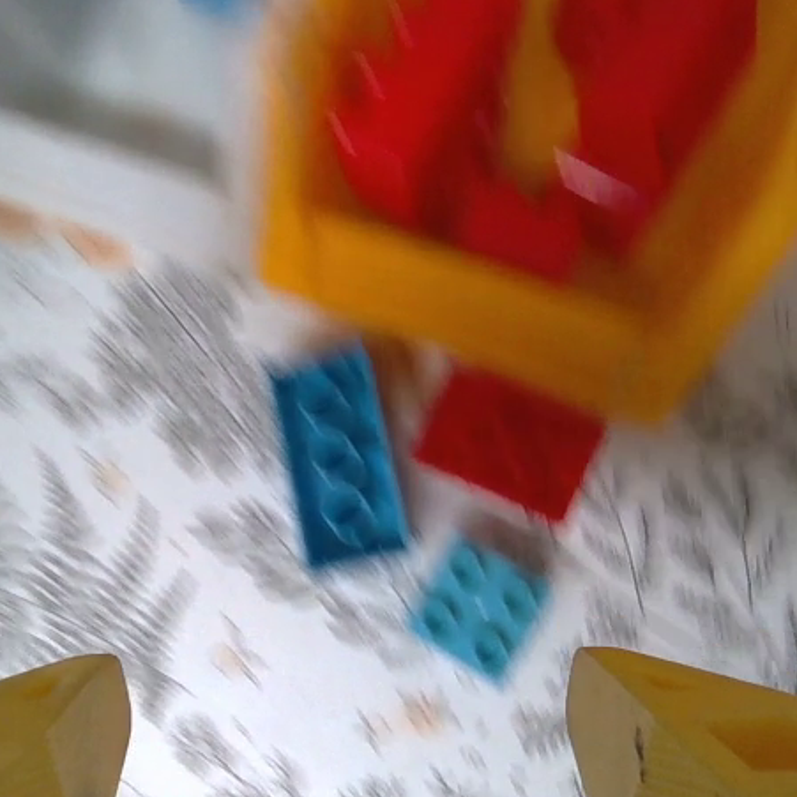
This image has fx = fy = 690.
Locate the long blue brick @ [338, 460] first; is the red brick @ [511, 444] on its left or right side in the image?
Right
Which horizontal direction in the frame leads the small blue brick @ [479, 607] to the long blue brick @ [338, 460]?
Left
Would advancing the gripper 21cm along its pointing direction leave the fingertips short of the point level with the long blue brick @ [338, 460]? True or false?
False
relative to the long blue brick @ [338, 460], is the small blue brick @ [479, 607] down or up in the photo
Down
